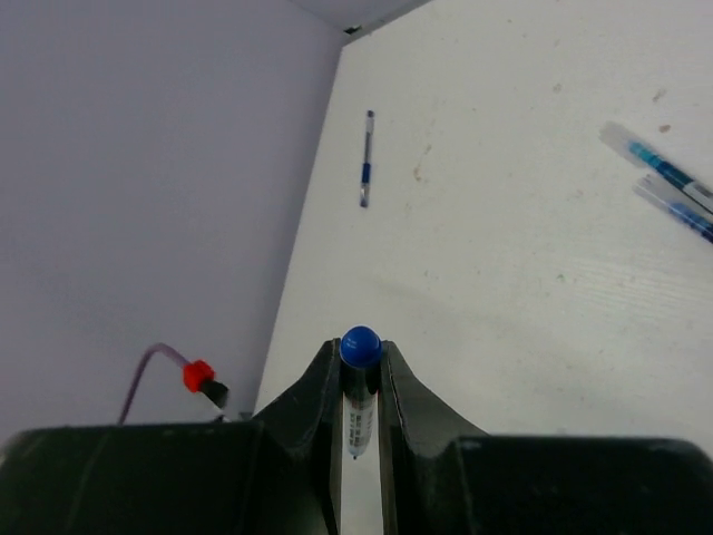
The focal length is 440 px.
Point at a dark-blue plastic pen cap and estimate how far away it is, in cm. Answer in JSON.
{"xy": [360, 348], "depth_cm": 11.9}
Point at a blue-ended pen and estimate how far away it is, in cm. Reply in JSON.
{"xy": [370, 114], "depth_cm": 63.6}
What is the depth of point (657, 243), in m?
0.291
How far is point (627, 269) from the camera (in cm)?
30.4
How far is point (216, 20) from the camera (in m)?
0.683
